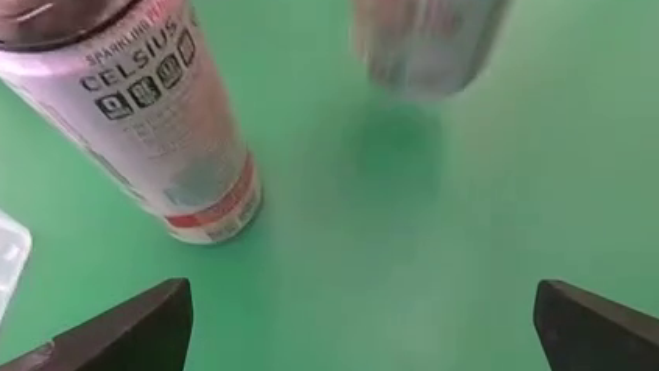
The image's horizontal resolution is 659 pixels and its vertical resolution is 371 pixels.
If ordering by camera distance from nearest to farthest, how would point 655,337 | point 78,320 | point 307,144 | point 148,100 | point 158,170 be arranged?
1. point 655,337
2. point 148,100
3. point 158,170
4. point 78,320
5. point 307,144

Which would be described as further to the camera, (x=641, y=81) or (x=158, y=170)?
(x=641, y=81)

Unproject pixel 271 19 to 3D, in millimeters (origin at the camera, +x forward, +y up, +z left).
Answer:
(318, 103, 36)

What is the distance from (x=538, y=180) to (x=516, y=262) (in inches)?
1.94

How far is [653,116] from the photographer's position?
0.29 metres

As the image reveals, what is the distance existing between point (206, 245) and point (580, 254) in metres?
0.20

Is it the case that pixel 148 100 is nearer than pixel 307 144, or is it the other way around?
pixel 148 100

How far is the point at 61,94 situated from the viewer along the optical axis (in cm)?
12.9

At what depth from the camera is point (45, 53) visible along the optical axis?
120 millimetres

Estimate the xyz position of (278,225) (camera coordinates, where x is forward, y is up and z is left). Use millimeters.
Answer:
(266, -21, 27)

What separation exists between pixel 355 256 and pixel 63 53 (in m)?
0.17

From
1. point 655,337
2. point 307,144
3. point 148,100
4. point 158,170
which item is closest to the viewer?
point 655,337

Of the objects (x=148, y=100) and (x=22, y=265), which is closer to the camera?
(x=148, y=100)

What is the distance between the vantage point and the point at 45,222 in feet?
0.87

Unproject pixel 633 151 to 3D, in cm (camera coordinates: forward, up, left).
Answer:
(28.4, 1.8, -16.9)

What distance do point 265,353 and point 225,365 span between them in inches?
0.80

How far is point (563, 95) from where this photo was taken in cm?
29.8

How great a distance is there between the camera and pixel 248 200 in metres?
0.25

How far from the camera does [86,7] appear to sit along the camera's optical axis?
124 millimetres

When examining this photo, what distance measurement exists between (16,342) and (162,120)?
16.7 cm

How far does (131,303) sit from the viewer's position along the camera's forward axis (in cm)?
8.9

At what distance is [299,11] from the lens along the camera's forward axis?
320 mm

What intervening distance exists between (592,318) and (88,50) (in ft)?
0.40
